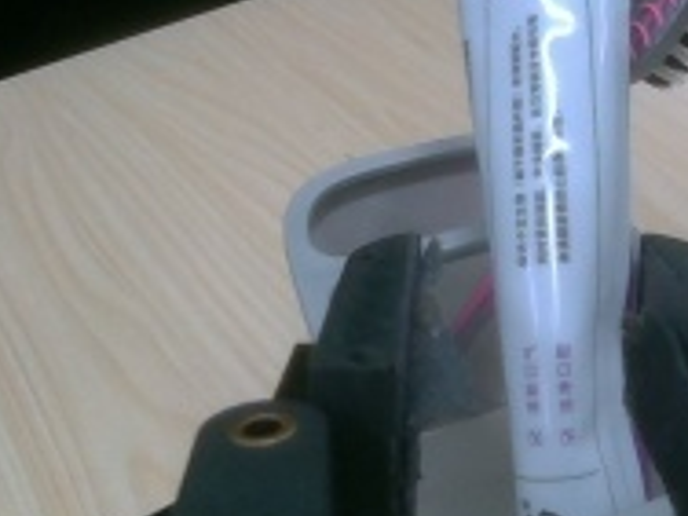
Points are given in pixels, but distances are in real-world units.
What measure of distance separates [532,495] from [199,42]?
1.295ft

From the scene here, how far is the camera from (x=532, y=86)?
0.516 ft

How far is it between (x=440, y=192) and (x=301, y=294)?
0.184ft

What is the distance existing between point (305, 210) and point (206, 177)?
8.29 inches

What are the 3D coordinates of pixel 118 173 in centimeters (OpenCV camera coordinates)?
(-10.7, -4.1, 40.3)

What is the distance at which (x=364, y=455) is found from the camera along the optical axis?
74mm

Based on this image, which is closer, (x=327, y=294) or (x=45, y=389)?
(x=327, y=294)

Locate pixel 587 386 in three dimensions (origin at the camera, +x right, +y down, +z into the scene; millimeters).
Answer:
(49, 26, 155)

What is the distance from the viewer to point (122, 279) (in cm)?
34.9

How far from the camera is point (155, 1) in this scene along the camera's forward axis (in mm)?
547

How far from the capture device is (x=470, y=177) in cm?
21.2

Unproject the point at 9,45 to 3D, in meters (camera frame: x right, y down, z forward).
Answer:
(-0.202, -0.130, 0.516)

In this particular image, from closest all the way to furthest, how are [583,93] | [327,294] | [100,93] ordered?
[583,93], [327,294], [100,93]

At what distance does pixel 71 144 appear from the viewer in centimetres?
42.5

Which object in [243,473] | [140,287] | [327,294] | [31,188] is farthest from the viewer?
[31,188]

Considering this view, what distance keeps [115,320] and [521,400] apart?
0.704 feet

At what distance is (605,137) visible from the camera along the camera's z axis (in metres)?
0.153

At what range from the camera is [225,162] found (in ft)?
1.316

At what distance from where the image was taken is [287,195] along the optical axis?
1.238 ft

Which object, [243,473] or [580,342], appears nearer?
[243,473]

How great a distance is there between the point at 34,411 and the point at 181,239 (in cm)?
9.5

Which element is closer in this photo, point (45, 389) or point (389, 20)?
point (45, 389)

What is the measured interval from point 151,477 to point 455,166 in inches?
5.96
